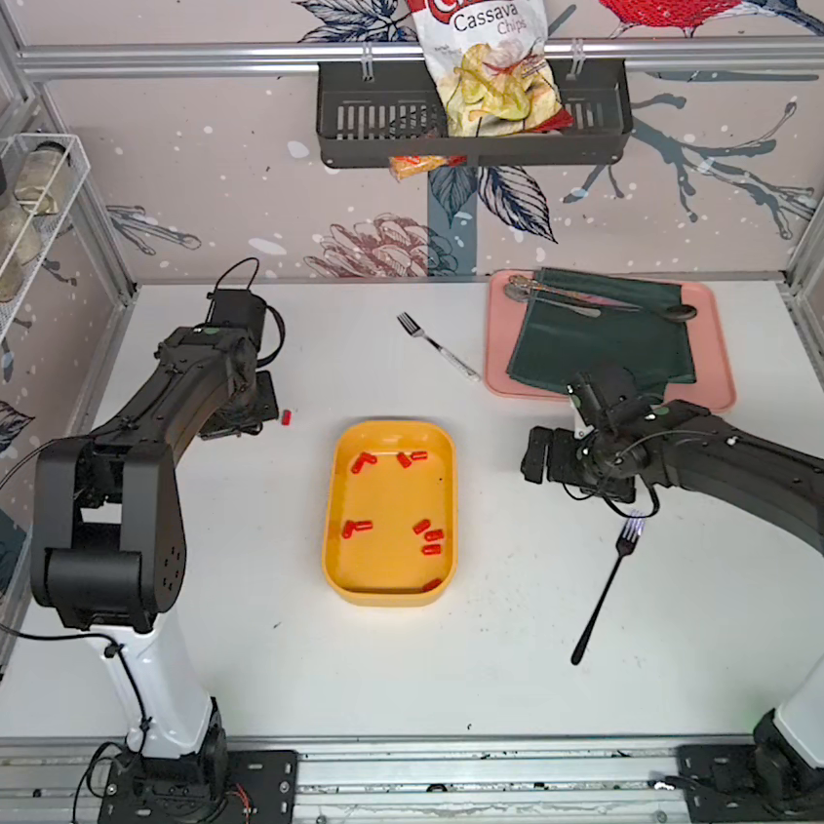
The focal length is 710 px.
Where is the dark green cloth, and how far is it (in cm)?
(557, 345), 114.9 cm
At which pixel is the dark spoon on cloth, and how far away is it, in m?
(525, 287), 1.207 m
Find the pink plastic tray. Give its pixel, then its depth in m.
(506, 316), 1.179 m
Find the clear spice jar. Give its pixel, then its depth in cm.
(43, 170), 87.7 cm
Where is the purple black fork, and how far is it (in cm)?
(631, 532), 92.8 cm
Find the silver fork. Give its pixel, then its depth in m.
(471, 372), 1.101 m
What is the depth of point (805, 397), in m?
1.080
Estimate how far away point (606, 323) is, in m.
1.169
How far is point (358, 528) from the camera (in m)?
0.941
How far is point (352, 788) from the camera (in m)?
0.758
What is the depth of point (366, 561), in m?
0.914
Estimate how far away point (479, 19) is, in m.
0.842
